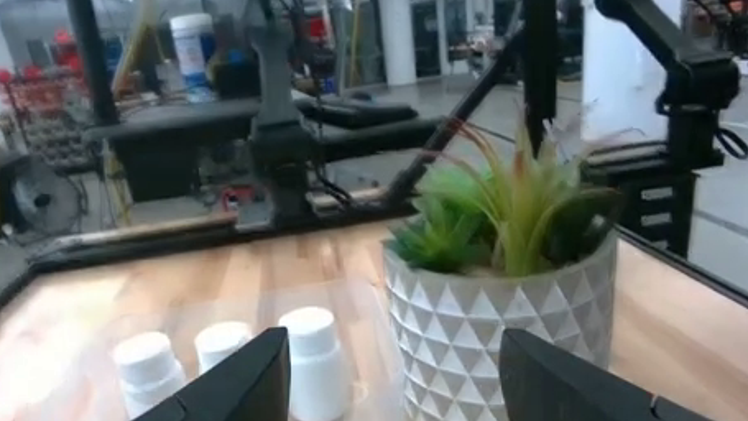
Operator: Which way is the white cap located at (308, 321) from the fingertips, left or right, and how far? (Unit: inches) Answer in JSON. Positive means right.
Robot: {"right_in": -1.5}
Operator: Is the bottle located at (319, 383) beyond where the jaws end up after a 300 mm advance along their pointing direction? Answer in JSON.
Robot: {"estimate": false}
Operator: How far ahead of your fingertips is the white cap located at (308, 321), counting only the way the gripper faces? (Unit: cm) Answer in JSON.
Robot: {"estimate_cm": 22.6}
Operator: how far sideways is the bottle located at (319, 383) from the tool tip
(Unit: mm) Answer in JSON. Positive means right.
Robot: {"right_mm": -30}
